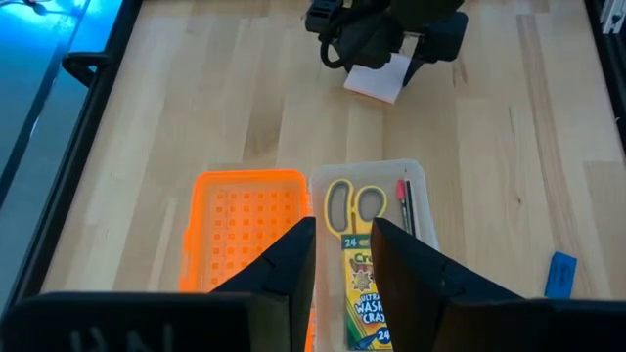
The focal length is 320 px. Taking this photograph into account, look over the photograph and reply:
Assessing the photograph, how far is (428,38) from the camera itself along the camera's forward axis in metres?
0.343

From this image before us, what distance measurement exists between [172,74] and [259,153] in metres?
0.209

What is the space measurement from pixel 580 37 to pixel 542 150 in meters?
0.190

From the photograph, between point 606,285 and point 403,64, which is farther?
point 403,64

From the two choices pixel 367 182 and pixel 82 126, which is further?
pixel 82 126

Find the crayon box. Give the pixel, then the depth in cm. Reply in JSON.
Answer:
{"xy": [365, 292], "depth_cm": 31.6}

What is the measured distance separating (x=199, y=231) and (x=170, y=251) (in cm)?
6.1

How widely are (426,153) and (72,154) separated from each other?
0.492m

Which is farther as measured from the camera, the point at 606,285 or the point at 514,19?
the point at 514,19

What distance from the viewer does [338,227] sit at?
374 millimetres

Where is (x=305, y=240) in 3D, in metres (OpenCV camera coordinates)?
(-0.003, 0.016, 0.086)

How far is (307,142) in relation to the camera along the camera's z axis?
0.428 m

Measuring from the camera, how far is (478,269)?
1.139 feet

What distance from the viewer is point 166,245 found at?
0.402 meters

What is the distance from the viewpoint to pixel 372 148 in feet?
1.356

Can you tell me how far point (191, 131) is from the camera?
1.500 feet

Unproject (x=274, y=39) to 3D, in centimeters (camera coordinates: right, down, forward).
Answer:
(-6.6, -22.0, 49.7)

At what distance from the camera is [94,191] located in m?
0.442
